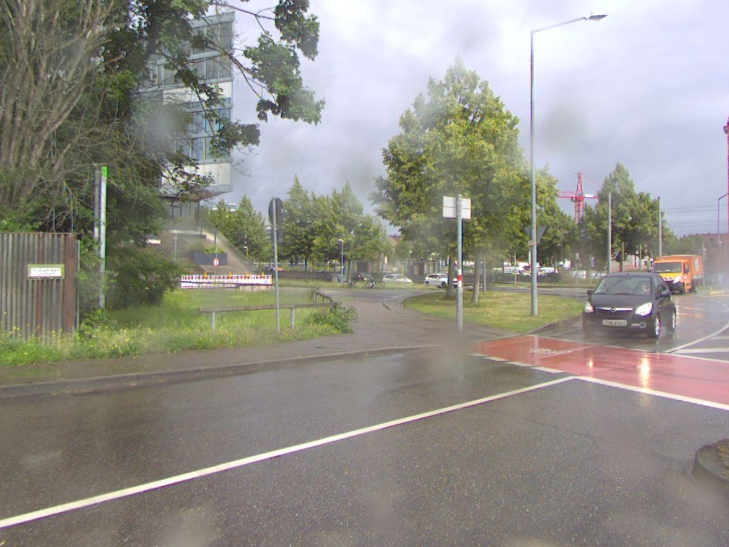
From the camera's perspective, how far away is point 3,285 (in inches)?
381

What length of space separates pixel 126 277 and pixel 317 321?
12.0 meters

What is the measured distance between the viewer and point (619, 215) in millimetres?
80201

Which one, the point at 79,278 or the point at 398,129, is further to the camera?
the point at 398,129

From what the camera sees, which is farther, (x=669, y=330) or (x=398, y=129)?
(x=398, y=129)

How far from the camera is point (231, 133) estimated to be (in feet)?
52.2

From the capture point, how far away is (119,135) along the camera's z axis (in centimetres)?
1329

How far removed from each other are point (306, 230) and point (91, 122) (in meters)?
62.9

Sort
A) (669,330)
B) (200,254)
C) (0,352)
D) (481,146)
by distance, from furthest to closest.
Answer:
(200,254) → (481,146) → (0,352) → (669,330)

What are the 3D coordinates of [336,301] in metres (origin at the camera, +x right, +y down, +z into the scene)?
(-0.77, 0.70, 16.09)

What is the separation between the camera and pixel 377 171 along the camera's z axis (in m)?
35.2

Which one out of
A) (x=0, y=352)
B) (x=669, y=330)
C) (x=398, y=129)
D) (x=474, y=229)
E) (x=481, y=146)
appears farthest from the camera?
(x=398, y=129)

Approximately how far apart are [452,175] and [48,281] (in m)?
20.6

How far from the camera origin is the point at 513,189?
25.1 m

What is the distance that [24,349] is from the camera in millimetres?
9292

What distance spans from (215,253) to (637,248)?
191 ft

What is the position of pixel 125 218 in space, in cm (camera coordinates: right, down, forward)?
(-580, -127, 1425)

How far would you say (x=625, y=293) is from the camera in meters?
15.7

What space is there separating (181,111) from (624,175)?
254 ft

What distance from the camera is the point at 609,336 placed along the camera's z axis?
15.9 meters

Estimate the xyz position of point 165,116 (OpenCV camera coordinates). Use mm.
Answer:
(-5697, -4312, 16761)

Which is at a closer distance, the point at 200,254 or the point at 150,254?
the point at 150,254

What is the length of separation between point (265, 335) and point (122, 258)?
17082mm
